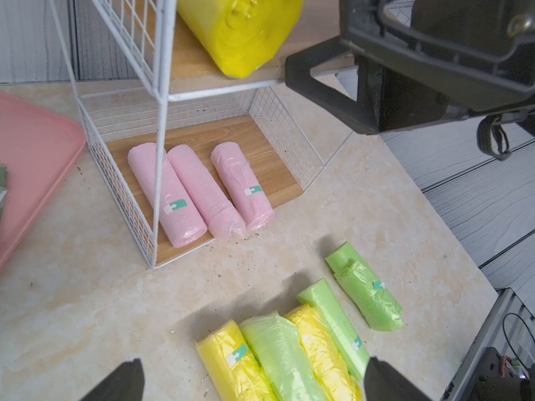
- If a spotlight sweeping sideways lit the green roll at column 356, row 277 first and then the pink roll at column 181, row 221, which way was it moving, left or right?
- left
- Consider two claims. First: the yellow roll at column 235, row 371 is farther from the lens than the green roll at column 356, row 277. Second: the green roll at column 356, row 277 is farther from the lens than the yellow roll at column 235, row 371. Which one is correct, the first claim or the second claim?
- the second claim
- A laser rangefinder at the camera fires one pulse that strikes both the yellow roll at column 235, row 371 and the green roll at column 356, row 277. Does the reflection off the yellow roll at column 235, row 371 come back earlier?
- yes
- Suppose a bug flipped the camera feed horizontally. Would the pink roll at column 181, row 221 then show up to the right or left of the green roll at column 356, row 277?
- right
